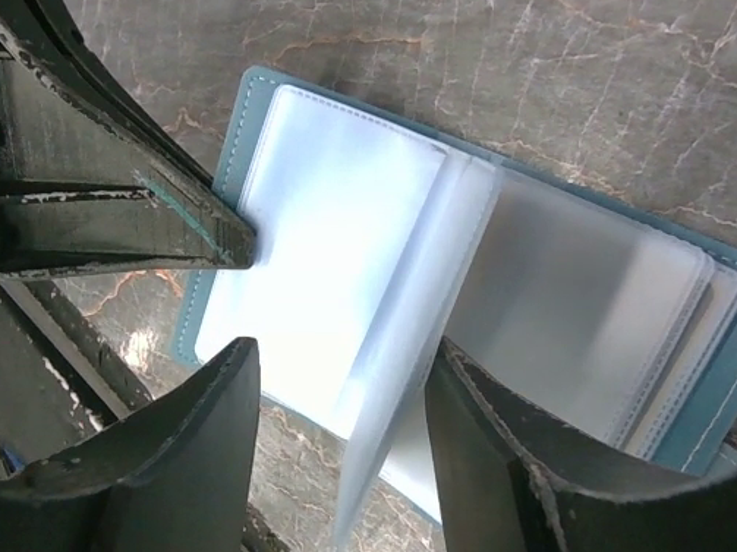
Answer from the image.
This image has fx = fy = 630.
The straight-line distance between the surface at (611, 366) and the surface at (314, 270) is 8.7 cm.
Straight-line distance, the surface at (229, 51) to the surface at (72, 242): 10.3 cm.
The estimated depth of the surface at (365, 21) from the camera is 20.8 cm.
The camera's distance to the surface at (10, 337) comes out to 33.3 cm.
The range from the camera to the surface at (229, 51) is 24.5 cm.
